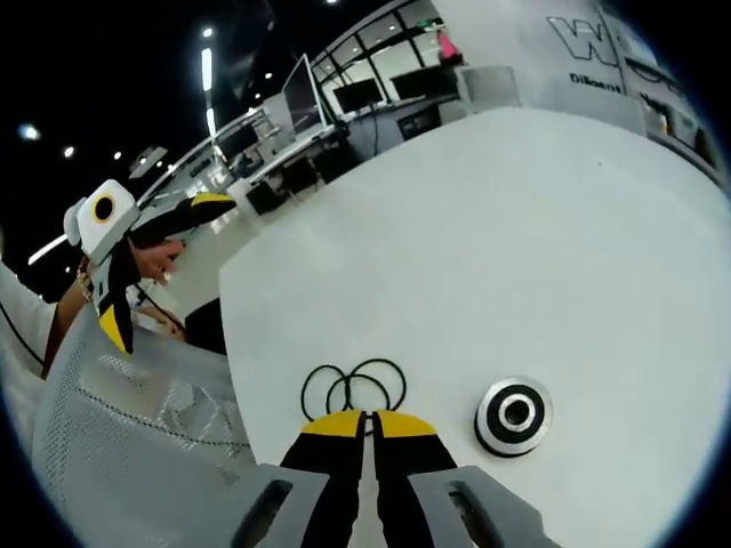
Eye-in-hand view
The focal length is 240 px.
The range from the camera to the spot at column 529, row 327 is 5.4 in.
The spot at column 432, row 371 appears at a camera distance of 5.8 in.
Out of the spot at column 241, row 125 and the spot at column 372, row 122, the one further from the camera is the spot at column 241, row 125.
